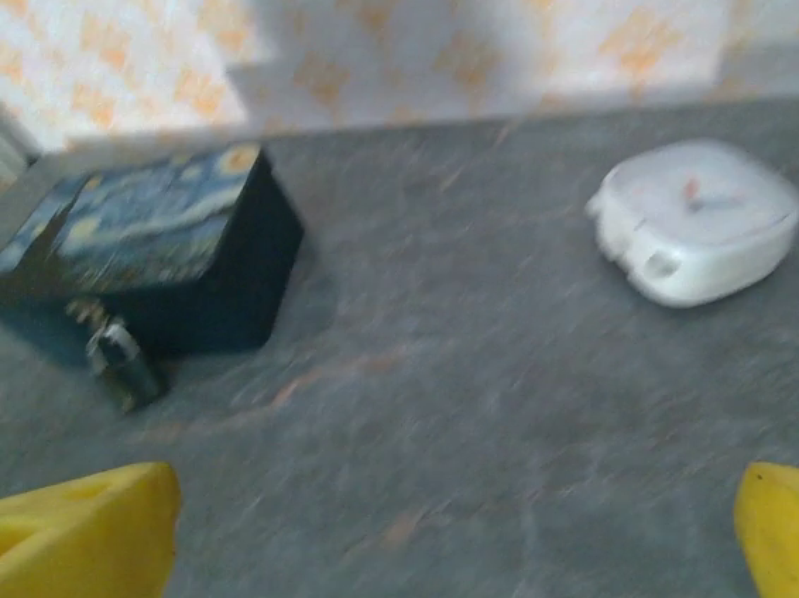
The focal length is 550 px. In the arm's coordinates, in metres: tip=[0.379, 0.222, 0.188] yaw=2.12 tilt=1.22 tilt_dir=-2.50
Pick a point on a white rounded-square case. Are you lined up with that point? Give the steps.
White rounded-square case: pixel (700, 224)
Where the gripper would land if it went straight down: below the picture
Gap right in the picture ≈ 0.100 m
Gap up in the picture ≈ 0.183 m
Picture right, in the arm's axes = (cos(yaw), sin(yaw)) = (cos(2.12), sin(2.12)) = (-0.522, 0.853)
Picture up, in the arm's axes = (-sin(yaw), cos(yaw)) = (-0.853, -0.522)
Move = gap right × picture right + gap up × picture up = 0.100 × (-0.522, 0.853) + 0.183 × (-0.853, -0.522) = (-0.208, -0.010) m
Goal = tip + move = (0.379, 0.222) + (-0.208, -0.010) = (0.171, 0.212) m
Distance to move = √((-0.208)² + (-0.010)²) = 0.208 m
Lined up (within 0.02 m)? 0.208 ≥ 0.02, so no
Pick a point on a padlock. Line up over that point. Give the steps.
Padlock: pixel (124, 365)
Where the gripper would land if it went straight down: below the picture
Gap right in the picture ≈ -0.242 m
Gap up in the picture ≈ 0.153 m
Picture right, in the arm's axes = (cos(yaw), sin(yaw)) = (cos(2.12), sin(2.12)) = (-0.522, 0.853)
Picture up, in the arm's axes = (-sin(yaw), cos(yaw)) = (-0.853, -0.522)
Move = gap right × picture right + gap up × picture up = -0.242 × (-0.522, 0.853) + 0.153 × (-0.853, -0.522) = (-0.004, -0.286) m
Goal = tip + move = (0.379, 0.222) + (-0.004, -0.286) = (0.375, -0.064) m
Distance to move = √((-0.004)² + (-0.286)²) = 0.286 m
Lined up already (within 0.02 m)? 0.286 ≥ 0.02, so no
